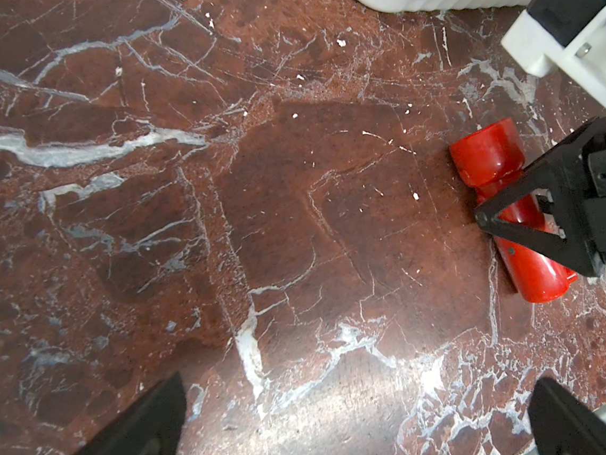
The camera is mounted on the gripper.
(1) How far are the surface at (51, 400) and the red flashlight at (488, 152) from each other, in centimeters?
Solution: It comes to 27.0cm.
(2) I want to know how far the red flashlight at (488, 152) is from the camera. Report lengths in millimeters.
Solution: It's roughly 228mm from the lens.
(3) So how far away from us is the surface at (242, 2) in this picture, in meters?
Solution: The surface at (242, 2) sits about 0.227m away.
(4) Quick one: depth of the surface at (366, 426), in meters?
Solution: Close to 0.218m.
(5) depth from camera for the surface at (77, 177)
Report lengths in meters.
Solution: I'd say 0.197m.
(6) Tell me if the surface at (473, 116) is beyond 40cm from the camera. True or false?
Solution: false
